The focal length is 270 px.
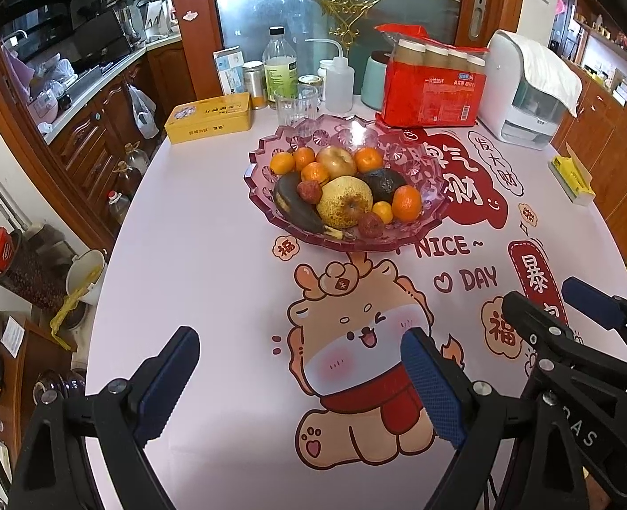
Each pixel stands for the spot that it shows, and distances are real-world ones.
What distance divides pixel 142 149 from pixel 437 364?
6.191ft

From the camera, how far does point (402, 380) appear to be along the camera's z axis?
26.9cm

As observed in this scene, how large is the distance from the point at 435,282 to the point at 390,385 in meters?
0.147

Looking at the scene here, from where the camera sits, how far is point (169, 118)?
479 mm

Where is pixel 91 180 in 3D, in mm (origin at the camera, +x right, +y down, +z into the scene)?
(-1097, -379, 983)

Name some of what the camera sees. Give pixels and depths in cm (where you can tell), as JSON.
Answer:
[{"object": "pink glass fruit bowl", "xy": [427, 165]}, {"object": "apple", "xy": [335, 161], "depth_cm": 36.7}, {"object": "white appliance", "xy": [524, 94]}, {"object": "blackened banana", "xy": [294, 208], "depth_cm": 30.6}, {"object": "yellow pear", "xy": [345, 208], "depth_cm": 32.7}, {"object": "yellow tissue box", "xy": [573, 178]}]

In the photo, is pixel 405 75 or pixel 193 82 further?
pixel 193 82

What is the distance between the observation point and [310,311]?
31.3 centimetres

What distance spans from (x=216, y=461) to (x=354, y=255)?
11.88 inches

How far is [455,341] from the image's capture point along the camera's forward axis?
29.1 cm

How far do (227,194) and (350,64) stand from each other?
484 mm

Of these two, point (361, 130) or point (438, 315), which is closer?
point (438, 315)

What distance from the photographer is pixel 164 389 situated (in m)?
0.072

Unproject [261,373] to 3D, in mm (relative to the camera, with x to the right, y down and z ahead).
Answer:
(-56, 129, 273)

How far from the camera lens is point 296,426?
0.243m

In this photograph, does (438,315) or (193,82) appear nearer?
(438,315)

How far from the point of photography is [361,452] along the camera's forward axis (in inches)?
8.93

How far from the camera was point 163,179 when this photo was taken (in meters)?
0.438
